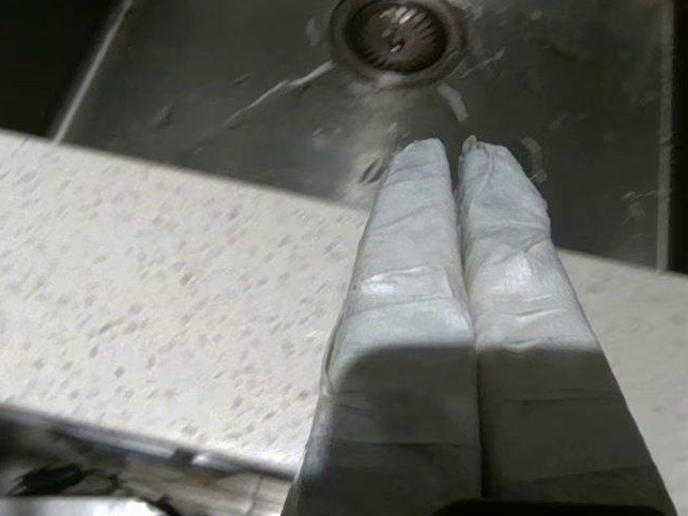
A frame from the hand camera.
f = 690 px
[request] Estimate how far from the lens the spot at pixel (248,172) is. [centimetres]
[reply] 54.3 cm.
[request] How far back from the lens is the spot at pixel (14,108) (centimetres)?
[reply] 49.5 cm.
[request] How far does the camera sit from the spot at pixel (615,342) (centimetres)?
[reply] 24.4 cm.
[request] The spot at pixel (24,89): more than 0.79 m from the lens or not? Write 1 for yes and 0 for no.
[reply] 0
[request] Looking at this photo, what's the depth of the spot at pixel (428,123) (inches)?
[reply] 22.0 in.
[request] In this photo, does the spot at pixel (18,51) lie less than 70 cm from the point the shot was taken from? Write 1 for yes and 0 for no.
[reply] 1
